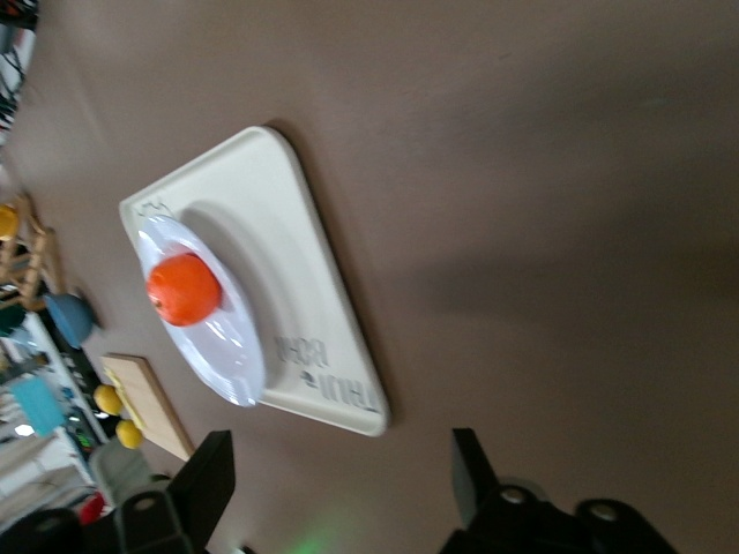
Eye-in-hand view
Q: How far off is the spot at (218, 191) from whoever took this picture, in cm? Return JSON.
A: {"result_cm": 40.1}
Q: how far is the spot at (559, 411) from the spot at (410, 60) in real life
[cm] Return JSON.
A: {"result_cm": 20.9}
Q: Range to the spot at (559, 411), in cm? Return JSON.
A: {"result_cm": 25.4}
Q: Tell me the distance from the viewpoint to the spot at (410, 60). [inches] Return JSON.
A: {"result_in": 8.9}
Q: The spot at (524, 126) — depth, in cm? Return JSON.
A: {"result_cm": 20.2}
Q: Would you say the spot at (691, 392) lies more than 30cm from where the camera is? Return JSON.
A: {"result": false}
